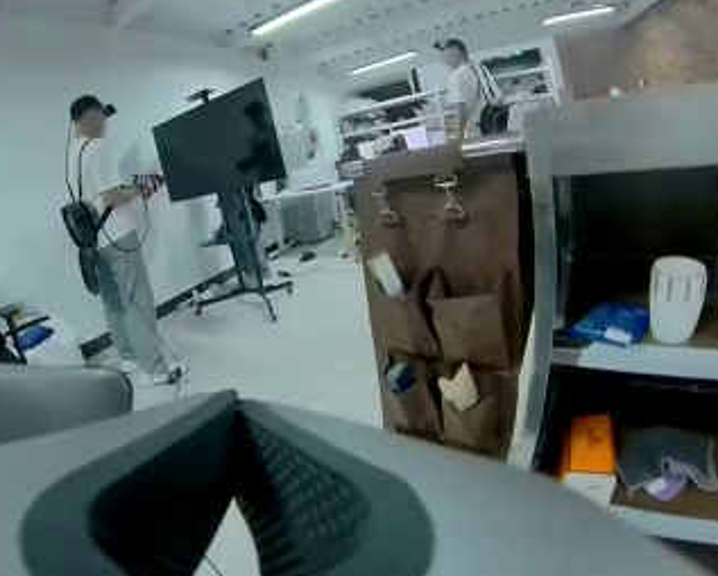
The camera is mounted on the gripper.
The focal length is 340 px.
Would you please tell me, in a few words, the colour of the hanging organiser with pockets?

Dark brown

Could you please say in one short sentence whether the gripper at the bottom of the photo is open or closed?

The gripper looks closed, as its fingers meet at the tips.

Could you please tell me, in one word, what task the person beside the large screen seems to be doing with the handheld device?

Teleoperation

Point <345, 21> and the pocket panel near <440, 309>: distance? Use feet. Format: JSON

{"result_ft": 14.8}

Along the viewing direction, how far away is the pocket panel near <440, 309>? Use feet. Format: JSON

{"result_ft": 1.7}

